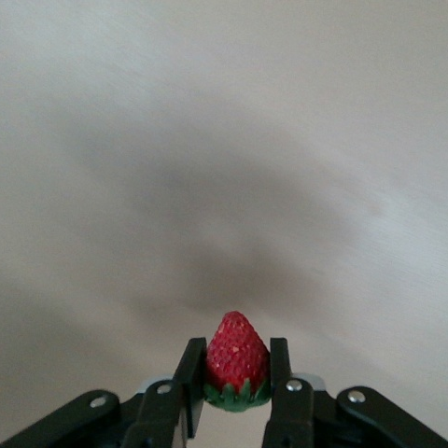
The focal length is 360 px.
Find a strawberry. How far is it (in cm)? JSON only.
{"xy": [237, 359], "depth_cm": 14.2}
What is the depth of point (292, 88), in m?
0.205
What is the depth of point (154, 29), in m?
0.212
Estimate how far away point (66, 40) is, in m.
0.219
